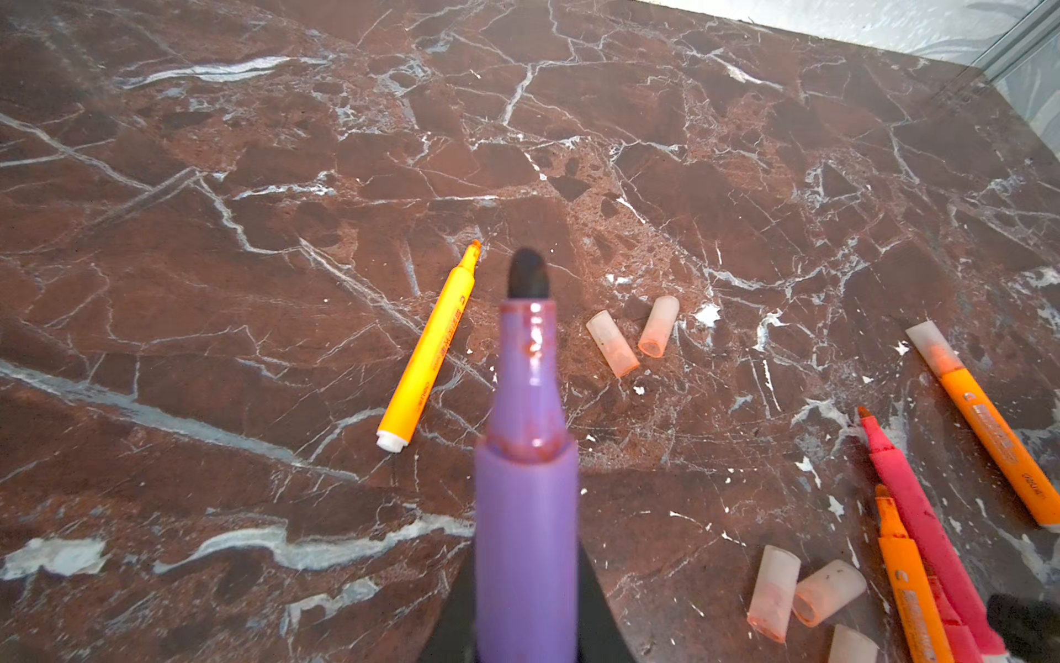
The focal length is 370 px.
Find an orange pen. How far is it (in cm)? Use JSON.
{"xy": [922, 622], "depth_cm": 18.5}
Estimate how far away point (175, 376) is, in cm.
17.8
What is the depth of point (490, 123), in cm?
29.0
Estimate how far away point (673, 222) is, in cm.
28.4
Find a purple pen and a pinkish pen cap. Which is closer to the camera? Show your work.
Purple pen: at (528, 450), depth ≈ 5.0 cm
Pinkish pen cap: at (664, 309), depth ≈ 23.3 cm
Depths: 5.0 < 23.3
Closer: purple pen
